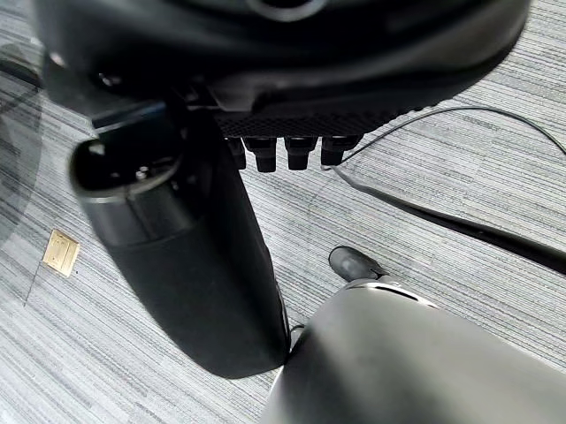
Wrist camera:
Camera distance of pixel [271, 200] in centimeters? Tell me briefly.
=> Depth: 65.0 cm.
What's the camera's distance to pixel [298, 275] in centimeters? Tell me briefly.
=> Looks like 62.4 cm.
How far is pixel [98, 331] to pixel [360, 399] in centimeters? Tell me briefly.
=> Roughly 90.0 cm.
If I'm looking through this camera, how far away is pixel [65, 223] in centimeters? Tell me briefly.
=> Around 79.8 cm.
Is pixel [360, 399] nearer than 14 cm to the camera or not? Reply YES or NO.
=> YES
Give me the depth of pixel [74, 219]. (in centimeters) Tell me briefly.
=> Maybe 79.0 cm.
